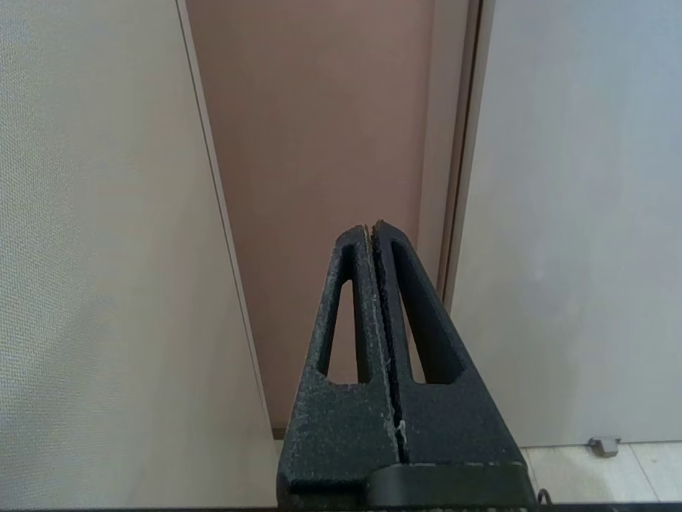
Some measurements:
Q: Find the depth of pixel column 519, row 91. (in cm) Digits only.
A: 66.7
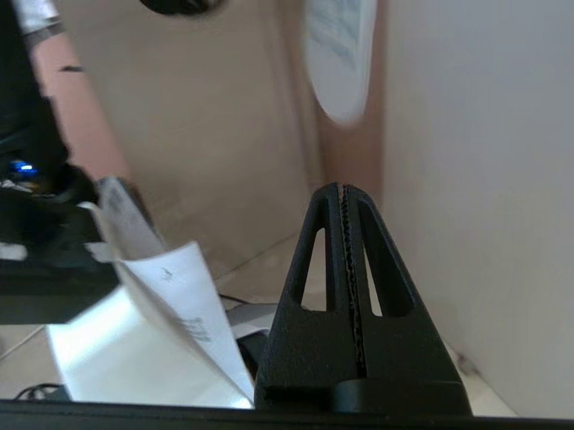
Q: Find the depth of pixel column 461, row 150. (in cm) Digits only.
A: 53.4
